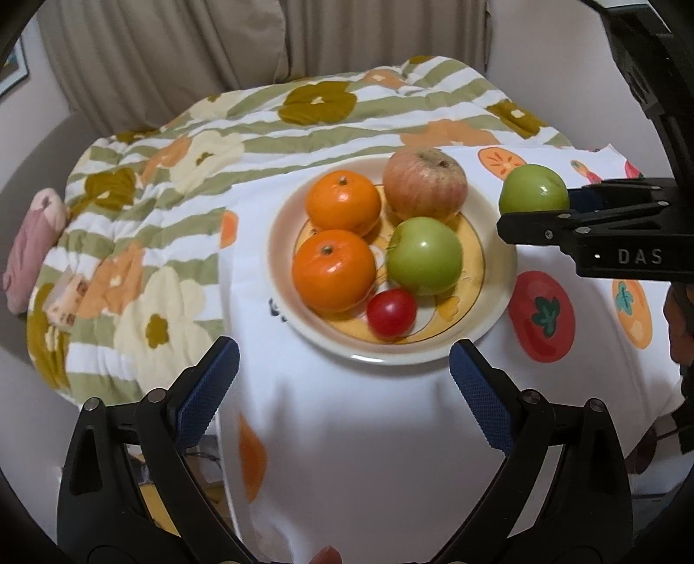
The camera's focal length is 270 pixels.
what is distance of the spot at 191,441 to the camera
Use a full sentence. Relative to the camera, the spot at 191,441 sits at a depth of 6.1 centimetres.
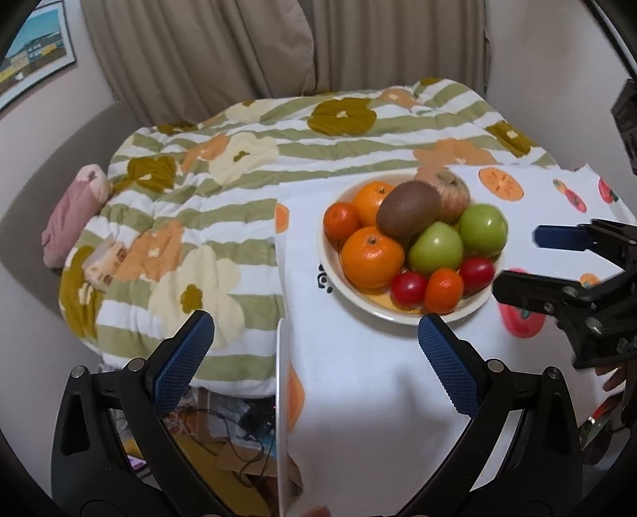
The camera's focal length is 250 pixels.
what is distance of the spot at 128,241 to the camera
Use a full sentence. Relative to the camera, the spot at 128,241 sits at a depth of 59.2 centimetres.
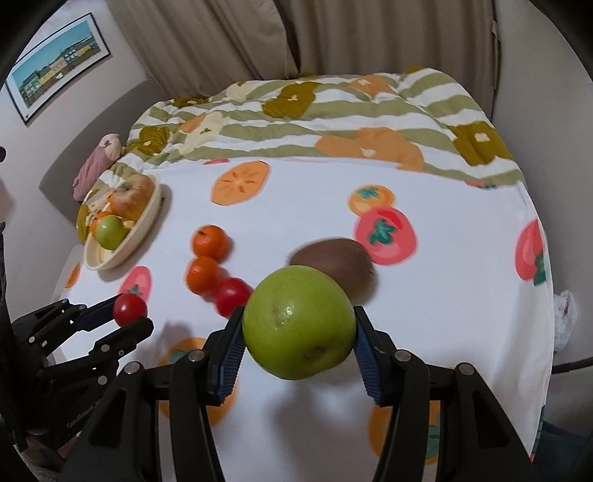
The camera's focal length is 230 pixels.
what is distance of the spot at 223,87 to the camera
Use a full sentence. Relative to the camera, the spot at 223,87 sits at a depth of 116.0 centimetres.
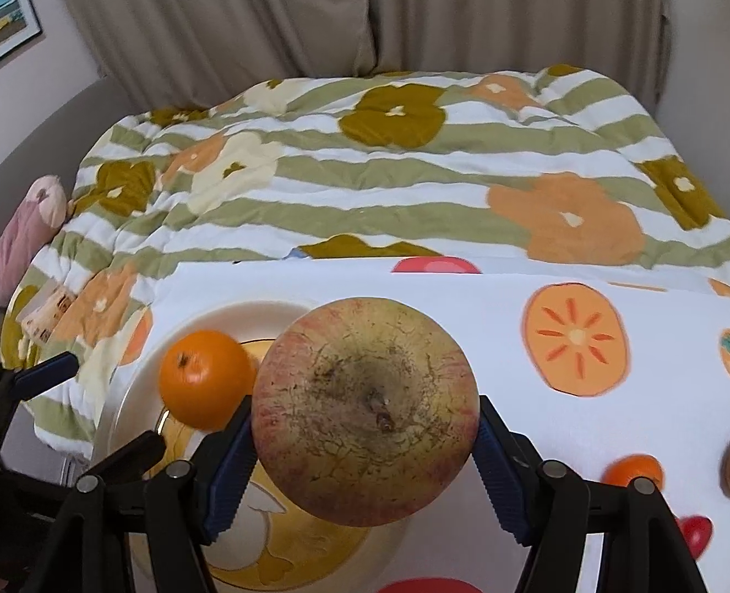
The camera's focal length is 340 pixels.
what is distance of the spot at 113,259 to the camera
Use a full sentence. Relative to the camera, the spot at 113,259 sits at a depth of 66.3 centimetres.
